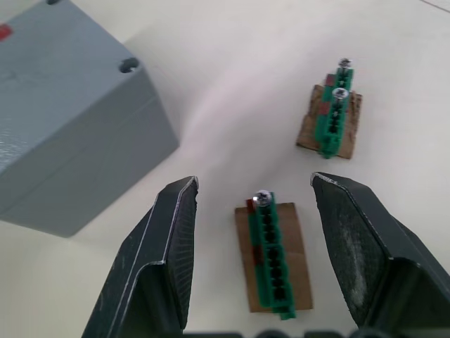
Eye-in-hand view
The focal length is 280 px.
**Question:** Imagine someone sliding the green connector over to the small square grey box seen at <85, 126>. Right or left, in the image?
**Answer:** Left.

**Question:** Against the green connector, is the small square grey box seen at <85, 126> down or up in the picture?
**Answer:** Up.

